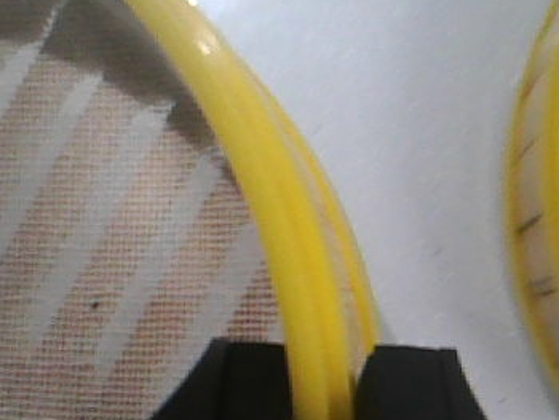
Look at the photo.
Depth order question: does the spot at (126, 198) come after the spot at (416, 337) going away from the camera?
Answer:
no
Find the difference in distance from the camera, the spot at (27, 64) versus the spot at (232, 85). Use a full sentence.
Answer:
The spot at (27, 64) is farther from the camera than the spot at (232, 85) by 0.061 m.
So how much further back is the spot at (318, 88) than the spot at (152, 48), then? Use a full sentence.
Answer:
The spot at (318, 88) sits deeper in the scene than the spot at (152, 48), by 0.080 m.
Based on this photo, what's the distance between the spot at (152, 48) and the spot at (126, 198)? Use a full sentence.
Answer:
The distance separating the spot at (152, 48) and the spot at (126, 198) is roughly 0.031 m.
